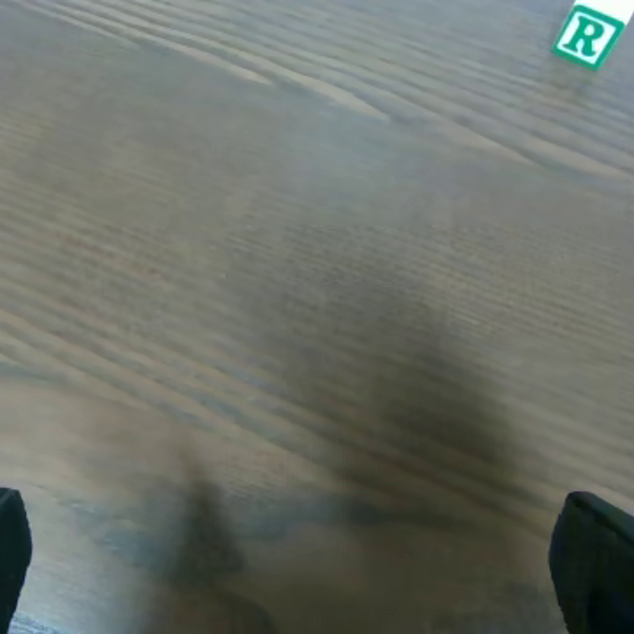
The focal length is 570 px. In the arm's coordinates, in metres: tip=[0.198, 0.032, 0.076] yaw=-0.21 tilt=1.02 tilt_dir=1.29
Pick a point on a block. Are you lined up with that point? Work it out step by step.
Block: pixel (585, 53)
Where the gripper would land if it went straight down: (249, 586)
Error right in the picture ~ 0.181 m
Error up in the picture ~ 0.281 m
Picture right, in the arm's axes = (cos(yaw), sin(yaw)) = (cos(-0.21), sin(-0.21)) = (0.978, -0.208)
Picture up, in the arm's axes = (-sin(yaw), cos(yaw)) = (0.208, 0.978)
Move = error right * picture right + error up * picture up = 0.181 * (0.978, -0.208) + 0.281 * (0.208, 0.978) = (0.235, 0.237) m
Goal = tip + move = (0.198, 0.032) + (0.235, 0.237) = (0.433, 0.269) m
Length of the move = sqrt(0.235**2 + 0.237**2) = 0.334 m
Lined up (within 0.02 m)? 0.334 >= 0.02, so no
